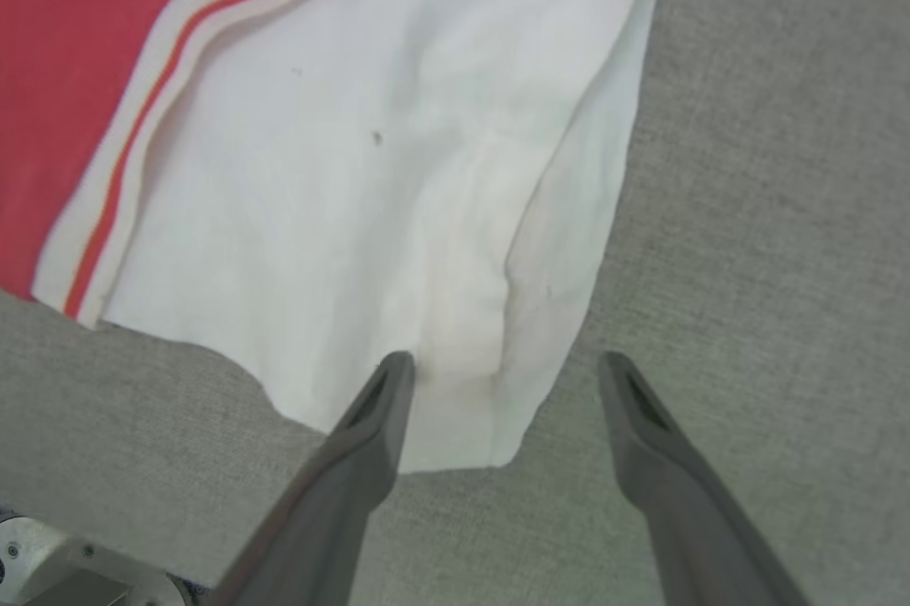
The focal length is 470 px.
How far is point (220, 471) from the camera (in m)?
0.131
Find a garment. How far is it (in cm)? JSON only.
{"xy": [338, 203], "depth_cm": 10.9}
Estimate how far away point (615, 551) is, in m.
0.134
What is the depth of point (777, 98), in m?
0.119
